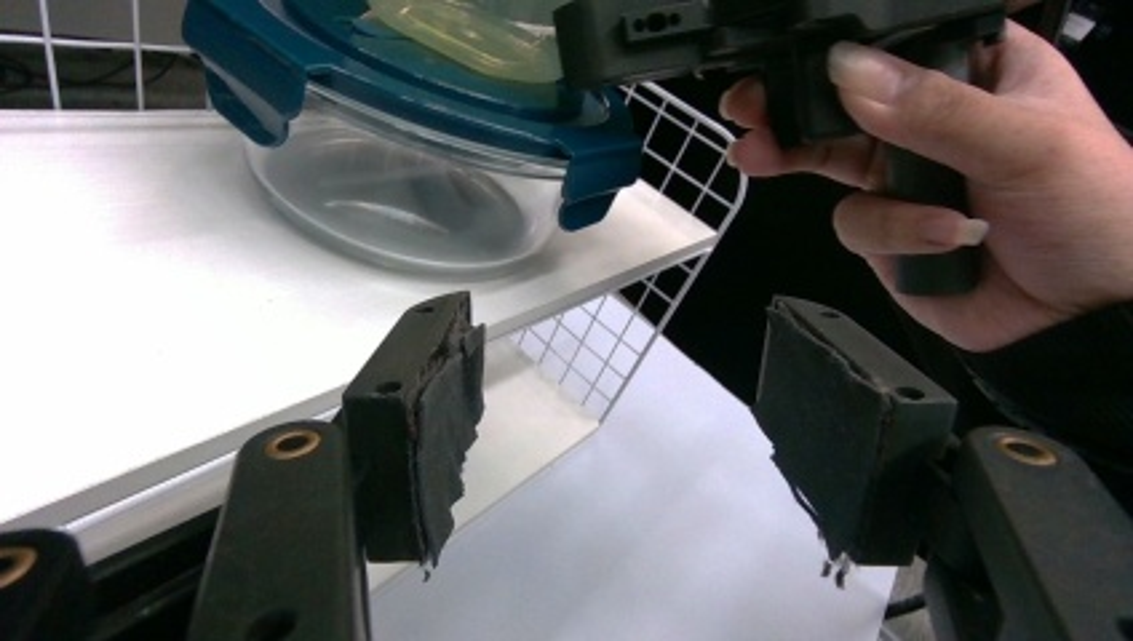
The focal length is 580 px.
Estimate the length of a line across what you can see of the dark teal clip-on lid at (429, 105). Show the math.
Real span ≈ 14.0 cm
Opposite edges: (186, 38), (640, 163)
Span in pixels = √((640 - 186)² + (163 - 38)²) = 471 px
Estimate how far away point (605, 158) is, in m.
0.188
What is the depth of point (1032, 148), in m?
0.169
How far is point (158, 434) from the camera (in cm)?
13.0
